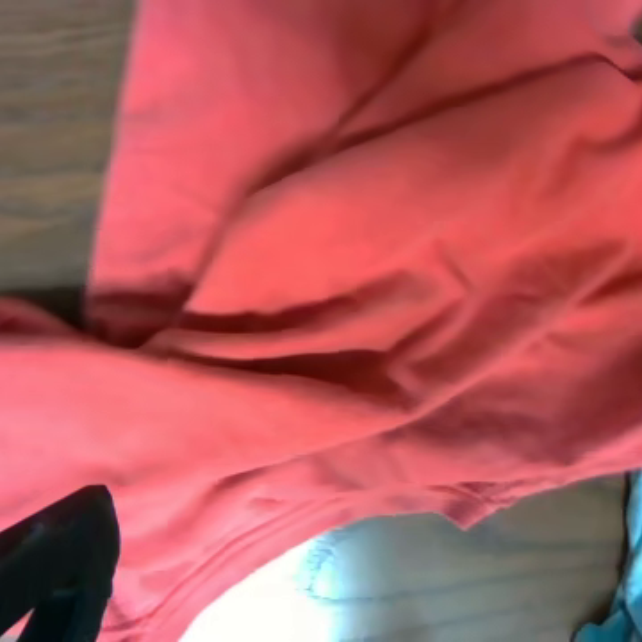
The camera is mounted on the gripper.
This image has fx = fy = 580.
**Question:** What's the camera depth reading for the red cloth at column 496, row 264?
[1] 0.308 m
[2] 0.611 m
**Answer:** [1] 0.308 m

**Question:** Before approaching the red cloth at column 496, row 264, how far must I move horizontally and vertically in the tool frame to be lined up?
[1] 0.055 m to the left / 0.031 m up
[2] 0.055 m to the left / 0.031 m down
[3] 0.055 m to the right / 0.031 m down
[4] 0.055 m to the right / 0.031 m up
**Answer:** [3] 0.055 m to the right / 0.031 m down

